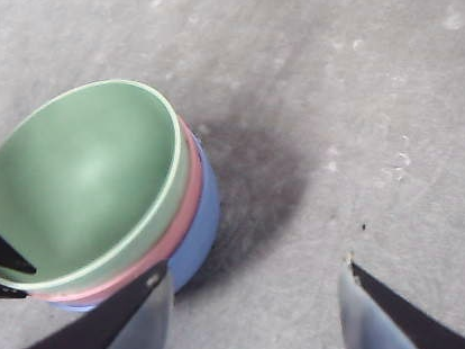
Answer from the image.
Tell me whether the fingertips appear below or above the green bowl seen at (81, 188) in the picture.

below

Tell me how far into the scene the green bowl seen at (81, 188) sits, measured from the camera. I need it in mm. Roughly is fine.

401

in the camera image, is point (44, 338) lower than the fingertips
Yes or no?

yes

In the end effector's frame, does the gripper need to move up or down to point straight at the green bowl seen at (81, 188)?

down

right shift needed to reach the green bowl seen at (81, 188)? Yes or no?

no

